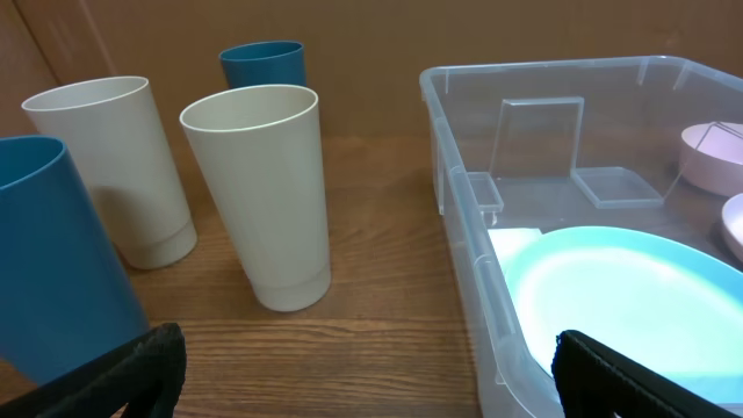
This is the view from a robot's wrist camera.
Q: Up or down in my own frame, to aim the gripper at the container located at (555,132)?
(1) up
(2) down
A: 2
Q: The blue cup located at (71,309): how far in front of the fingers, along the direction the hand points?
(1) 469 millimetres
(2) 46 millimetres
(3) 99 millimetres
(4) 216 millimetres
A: 3
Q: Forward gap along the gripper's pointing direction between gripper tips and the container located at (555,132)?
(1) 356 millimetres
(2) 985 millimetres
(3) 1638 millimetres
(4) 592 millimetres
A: 1
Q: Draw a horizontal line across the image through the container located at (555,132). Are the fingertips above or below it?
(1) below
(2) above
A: 1
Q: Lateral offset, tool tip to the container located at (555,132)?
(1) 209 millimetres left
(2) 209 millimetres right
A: 2
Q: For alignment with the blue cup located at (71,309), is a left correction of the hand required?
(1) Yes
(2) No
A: 1
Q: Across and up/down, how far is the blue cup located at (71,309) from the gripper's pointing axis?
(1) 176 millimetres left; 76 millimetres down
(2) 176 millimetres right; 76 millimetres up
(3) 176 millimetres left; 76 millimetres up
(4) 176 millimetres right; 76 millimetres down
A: 1
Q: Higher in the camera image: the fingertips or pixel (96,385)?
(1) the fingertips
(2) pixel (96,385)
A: 1
